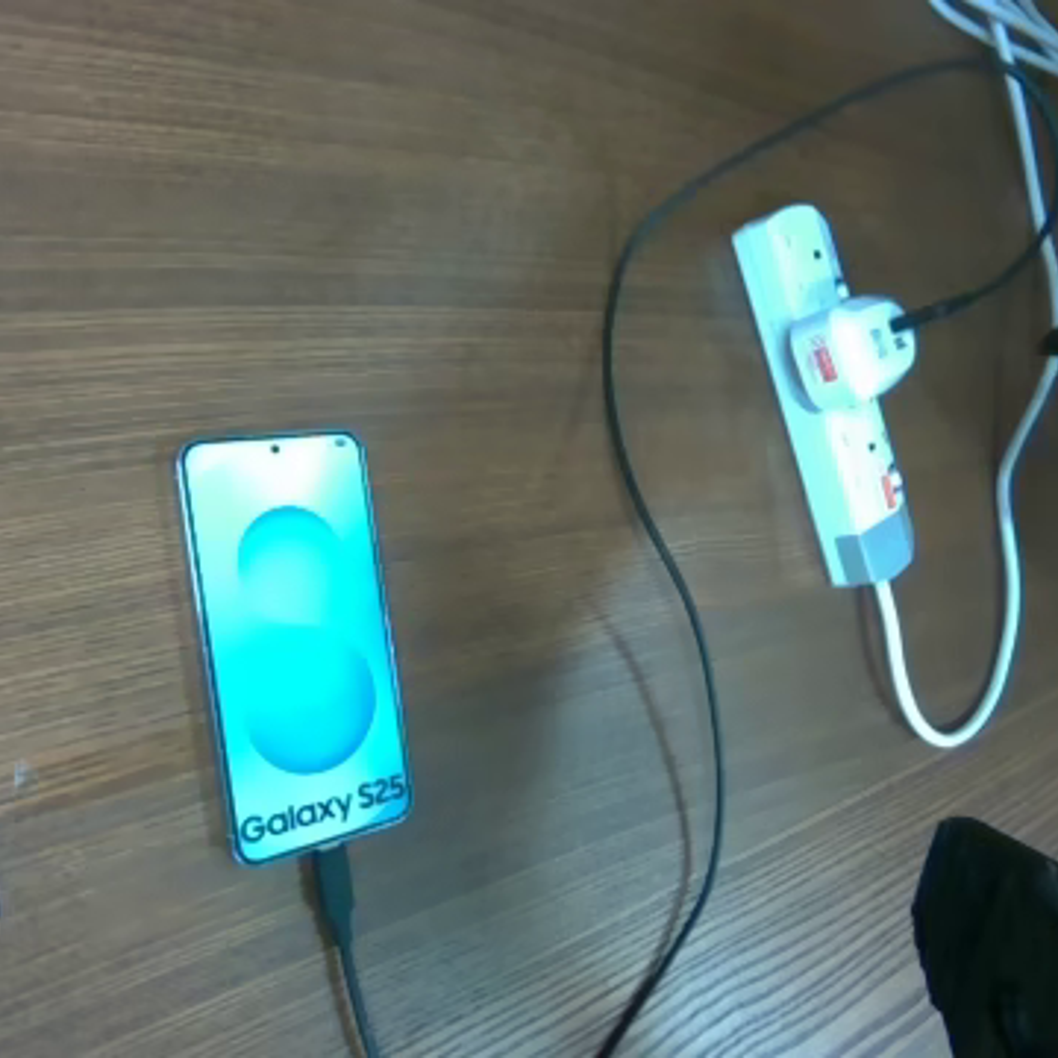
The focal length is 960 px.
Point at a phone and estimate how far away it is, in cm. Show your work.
Pixel: (274, 489)
Opposite edges: (267, 440), (326, 844)
Apparent span = sqrt((326 - 267)**2 + (844 - 440)**2) = 408 px
Real span ~ 14.3 cm
Depth = focal length * real span / apparent span = 960 * 14.3 / 408 = 33.6 cm
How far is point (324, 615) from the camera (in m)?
0.34
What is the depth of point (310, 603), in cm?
33.8
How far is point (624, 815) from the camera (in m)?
0.42
